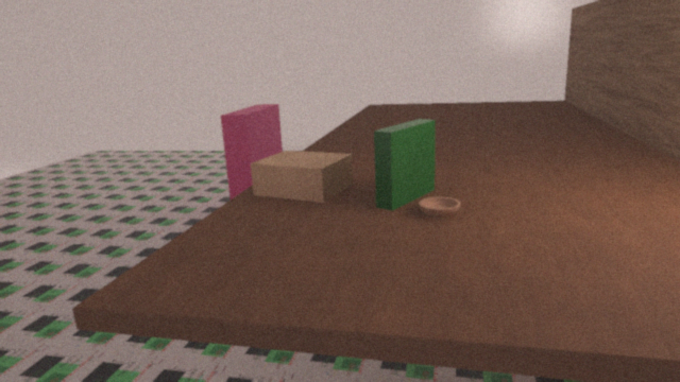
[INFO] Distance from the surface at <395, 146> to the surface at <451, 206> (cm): 13 centimetres
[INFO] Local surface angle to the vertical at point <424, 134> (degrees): 0 degrees
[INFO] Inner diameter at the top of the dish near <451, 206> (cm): 6 centimetres
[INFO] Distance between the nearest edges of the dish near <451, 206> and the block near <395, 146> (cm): 4 centimetres
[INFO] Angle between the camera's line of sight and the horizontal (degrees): 16 degrees
